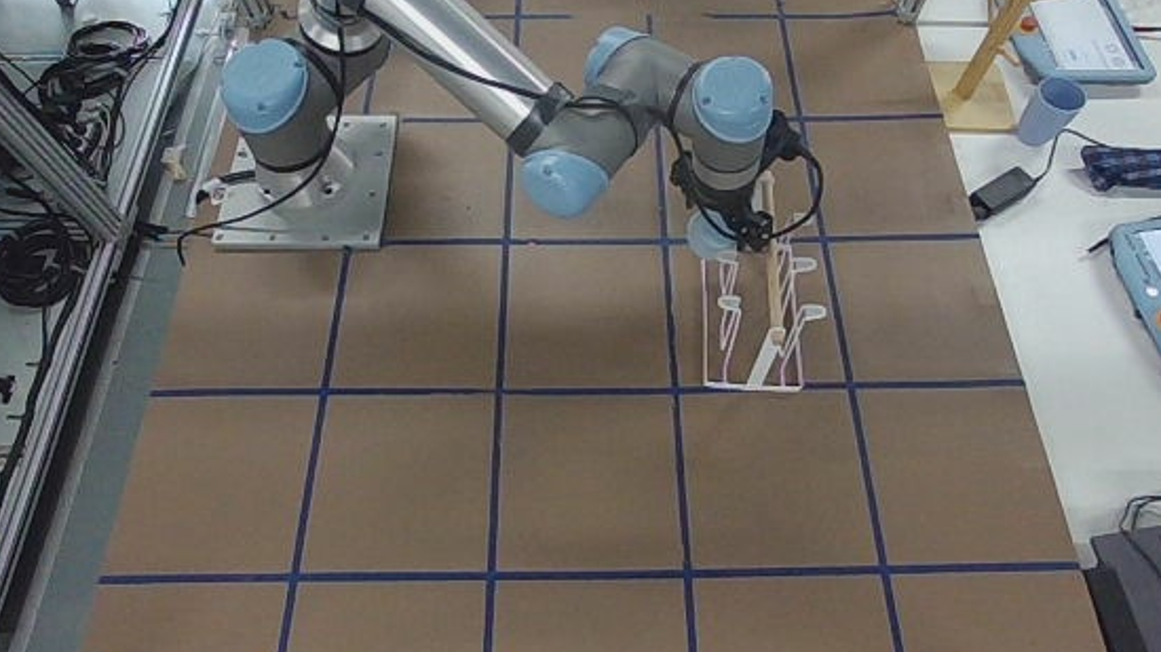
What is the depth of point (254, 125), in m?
1.037
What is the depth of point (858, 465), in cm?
100.6
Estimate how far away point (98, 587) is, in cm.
93.5
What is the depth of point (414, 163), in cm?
125.8
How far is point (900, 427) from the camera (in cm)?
103.1
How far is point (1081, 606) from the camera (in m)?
0.918
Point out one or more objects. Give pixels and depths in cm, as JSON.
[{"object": "plaid blue pencil case", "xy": [1132, 167], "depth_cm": 129.2}, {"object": "blue cup on desk", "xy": [1056, 102], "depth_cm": 130.1}, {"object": "wooden mug tree stand", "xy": [982, 91], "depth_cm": 140.1}, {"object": "black power adapter", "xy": [999, 193], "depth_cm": 128.5}]
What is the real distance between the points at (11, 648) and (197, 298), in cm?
111.4
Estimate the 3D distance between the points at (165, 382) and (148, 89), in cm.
146.8
